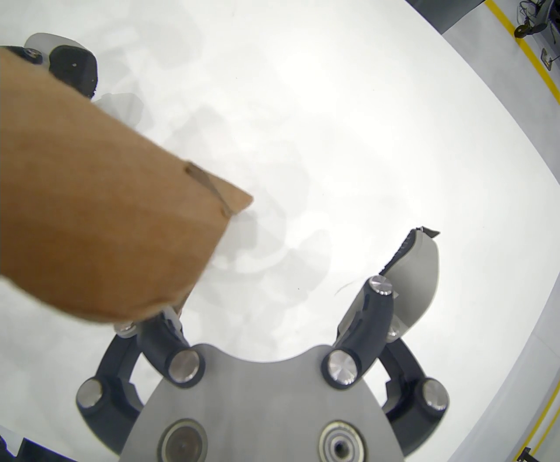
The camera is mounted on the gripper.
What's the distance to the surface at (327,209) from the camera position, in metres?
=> I'd say 0.20 metres.
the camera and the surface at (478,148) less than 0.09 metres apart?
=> No
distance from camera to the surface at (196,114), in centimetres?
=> I'd say 17 centimetres.
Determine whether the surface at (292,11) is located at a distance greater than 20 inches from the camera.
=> No
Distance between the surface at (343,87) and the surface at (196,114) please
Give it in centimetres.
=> About 14 centimetres apart.
